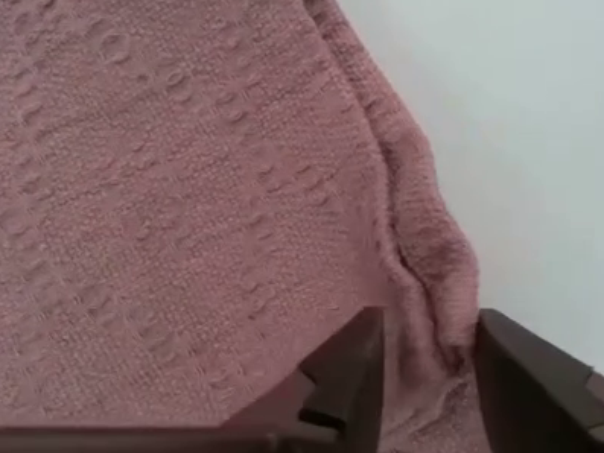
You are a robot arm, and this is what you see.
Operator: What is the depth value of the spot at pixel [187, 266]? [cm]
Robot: 14.5
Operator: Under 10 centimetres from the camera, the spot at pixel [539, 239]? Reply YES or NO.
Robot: NO
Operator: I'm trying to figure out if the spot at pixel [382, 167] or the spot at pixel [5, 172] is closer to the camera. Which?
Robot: spot at pixel [382, 167]
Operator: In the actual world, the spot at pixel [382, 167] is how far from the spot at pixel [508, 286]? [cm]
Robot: 5.5
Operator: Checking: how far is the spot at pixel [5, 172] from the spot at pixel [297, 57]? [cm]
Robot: 9.2
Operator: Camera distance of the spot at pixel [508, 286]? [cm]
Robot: 14.0
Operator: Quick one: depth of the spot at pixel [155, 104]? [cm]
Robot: 14.7
